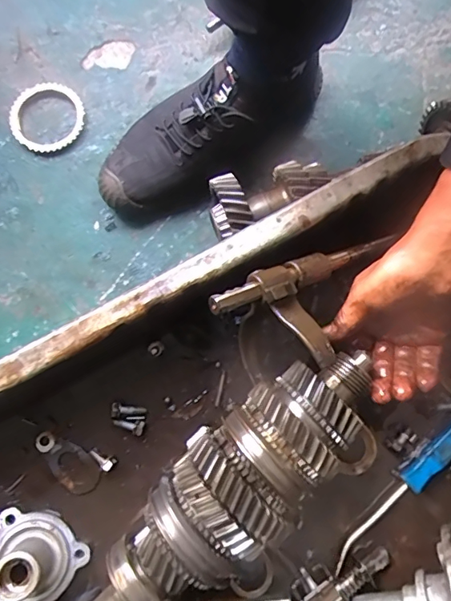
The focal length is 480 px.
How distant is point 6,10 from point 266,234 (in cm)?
39.7

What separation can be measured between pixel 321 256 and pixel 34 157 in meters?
0.32

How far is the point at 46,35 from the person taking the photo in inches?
20.33

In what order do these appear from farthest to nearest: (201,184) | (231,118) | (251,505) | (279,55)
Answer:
(201,184) > (231,118) > (279,55) > (251,505)

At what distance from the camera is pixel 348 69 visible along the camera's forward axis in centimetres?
52.3

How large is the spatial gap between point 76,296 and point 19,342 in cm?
6.9

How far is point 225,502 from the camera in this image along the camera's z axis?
35.0 centimetres

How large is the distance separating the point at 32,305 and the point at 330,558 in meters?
0.36

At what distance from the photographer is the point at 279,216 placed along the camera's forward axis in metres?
0.39

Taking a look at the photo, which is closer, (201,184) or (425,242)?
(425,242)

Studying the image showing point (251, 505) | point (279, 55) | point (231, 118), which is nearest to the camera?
point (251, 505)

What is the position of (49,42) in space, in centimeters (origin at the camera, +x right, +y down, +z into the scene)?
(-19.4, -28.4, 51.7)

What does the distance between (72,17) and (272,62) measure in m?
0.27

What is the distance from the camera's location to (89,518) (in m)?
0.44

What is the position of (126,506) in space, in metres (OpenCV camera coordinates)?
(-0.090, 0.188, 0.441)

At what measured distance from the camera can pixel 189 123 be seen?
0.43 m

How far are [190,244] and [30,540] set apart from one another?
306mm

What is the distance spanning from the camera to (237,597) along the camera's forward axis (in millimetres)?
408

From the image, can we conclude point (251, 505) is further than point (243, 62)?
No

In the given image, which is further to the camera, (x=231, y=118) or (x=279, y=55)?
(x=231, y=118)

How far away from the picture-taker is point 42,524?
1.392 feet

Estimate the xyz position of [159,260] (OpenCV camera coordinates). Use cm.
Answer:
(-6.8, -4.2, 48.6)

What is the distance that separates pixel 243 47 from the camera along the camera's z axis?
386mm
